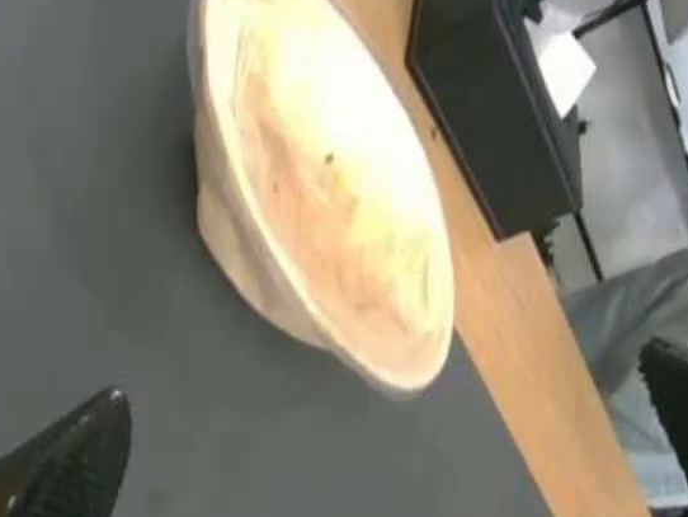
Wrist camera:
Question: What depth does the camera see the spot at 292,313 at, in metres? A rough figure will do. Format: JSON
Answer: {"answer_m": 0.27}

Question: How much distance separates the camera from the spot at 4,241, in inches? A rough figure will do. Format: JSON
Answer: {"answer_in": 9}

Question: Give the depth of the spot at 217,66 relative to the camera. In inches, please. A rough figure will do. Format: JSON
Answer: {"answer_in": 10}

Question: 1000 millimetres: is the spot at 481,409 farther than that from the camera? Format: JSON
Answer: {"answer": false}

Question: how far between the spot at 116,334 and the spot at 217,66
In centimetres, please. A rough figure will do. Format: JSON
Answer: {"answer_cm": 9}

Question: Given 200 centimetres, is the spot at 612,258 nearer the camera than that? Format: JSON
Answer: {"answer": false}

